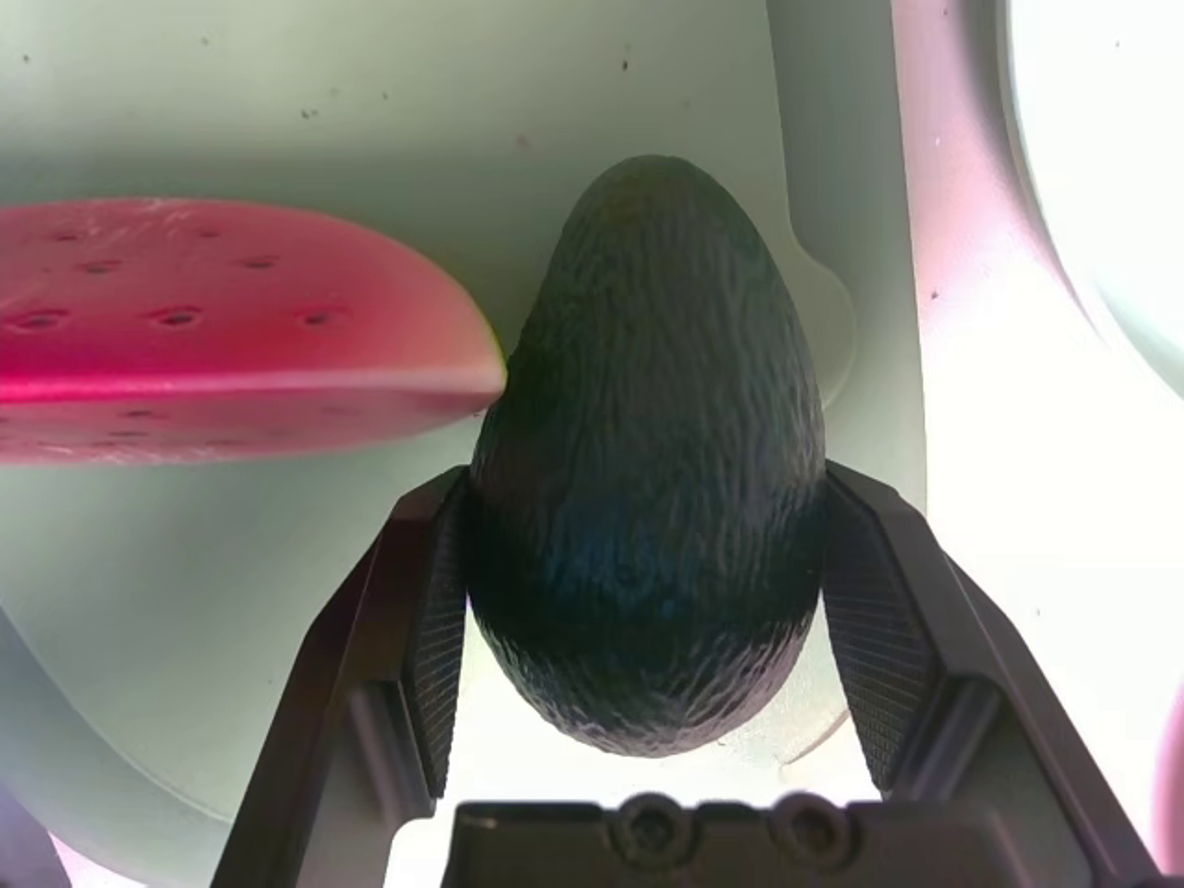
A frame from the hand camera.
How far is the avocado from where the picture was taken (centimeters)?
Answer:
~10 cm.
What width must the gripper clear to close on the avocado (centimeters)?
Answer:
~6 cm.
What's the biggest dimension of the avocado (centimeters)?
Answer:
~10 cm.
